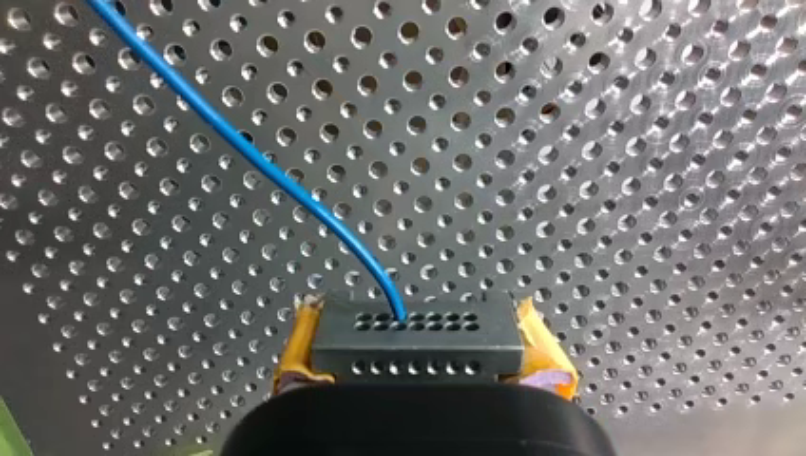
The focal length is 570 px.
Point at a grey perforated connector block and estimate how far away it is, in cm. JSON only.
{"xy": [455, 344], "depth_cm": 11.1}
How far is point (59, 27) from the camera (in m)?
0.239
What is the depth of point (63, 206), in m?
0.280
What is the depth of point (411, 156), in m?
0.270
